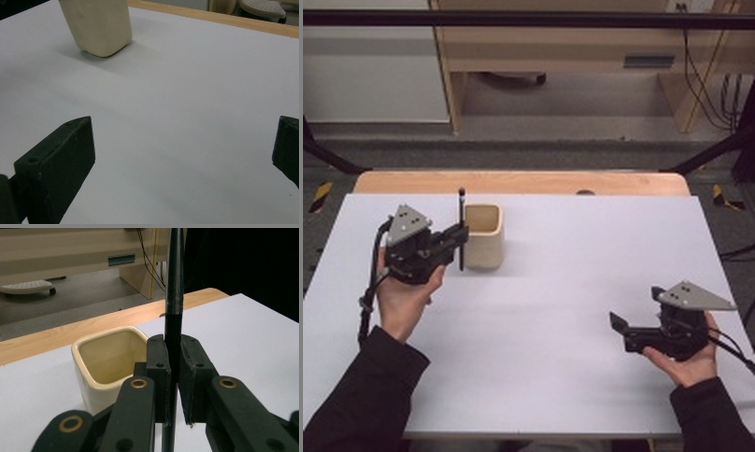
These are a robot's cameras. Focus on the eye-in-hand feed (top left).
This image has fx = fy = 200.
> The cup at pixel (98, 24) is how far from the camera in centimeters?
29 centimetres
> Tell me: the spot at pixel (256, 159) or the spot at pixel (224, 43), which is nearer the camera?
the spot at pixel (256, 159)
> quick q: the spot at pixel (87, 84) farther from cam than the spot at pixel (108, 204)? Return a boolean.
true
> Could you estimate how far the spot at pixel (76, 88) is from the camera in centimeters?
30 centimetres
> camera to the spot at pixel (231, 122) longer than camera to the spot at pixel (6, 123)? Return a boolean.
false
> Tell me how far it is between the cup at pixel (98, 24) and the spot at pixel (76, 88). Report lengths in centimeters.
10 centimetres
